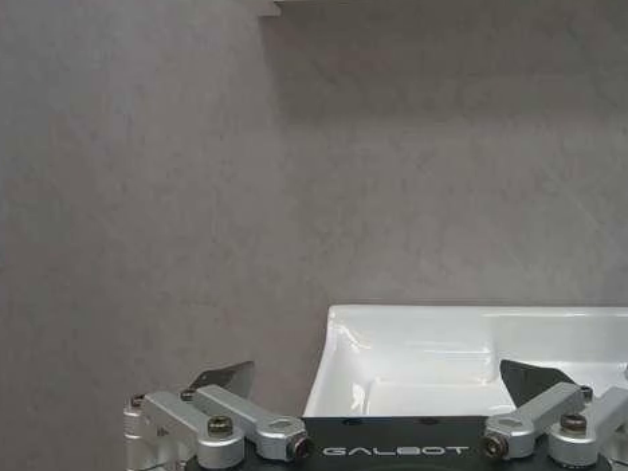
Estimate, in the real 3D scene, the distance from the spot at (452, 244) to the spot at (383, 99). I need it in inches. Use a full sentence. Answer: A straight line from the spot at (452, 244) to the spot at (383, 99) would be 7.9 inches long.
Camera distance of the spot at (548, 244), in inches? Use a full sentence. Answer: The depth of the spot at (548, 244) is 25.2 inches.
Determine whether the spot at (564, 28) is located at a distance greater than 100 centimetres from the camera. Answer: No.
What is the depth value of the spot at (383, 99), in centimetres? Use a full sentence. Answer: From where the picture was taken, the spot at (383, 99) is about 62.7 centimetres away.
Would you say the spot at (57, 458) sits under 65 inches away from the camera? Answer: Yes.
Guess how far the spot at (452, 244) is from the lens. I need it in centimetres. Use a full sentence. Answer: In camera coordinates, the spot at (452, 244) has a depth of 65.9 centimetres.
